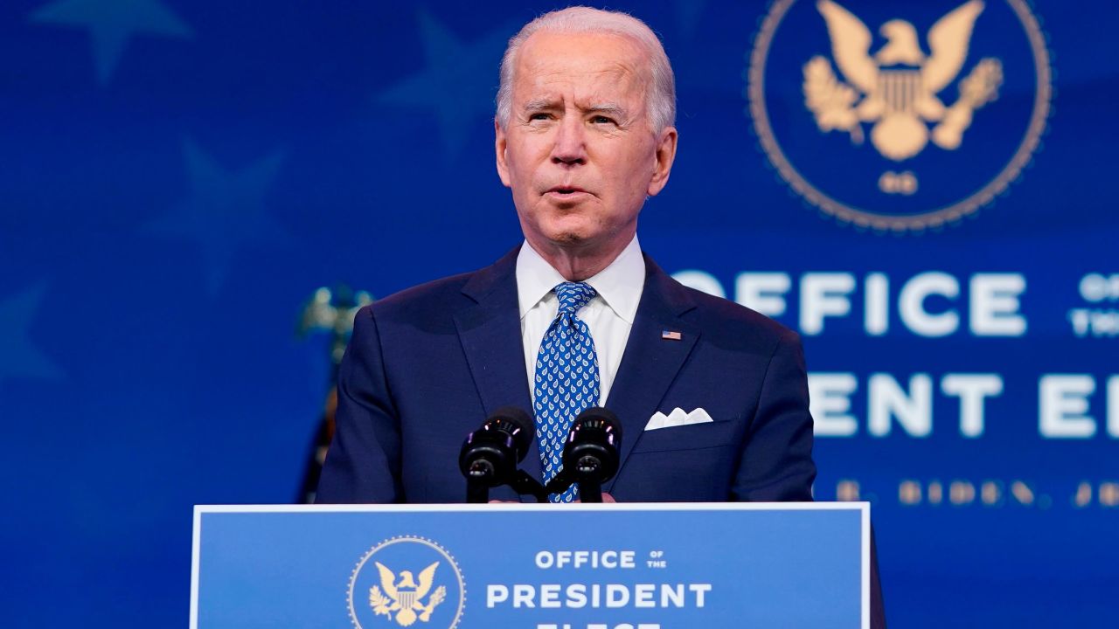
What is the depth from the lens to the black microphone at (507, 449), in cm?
776.0
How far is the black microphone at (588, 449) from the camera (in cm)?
776.4
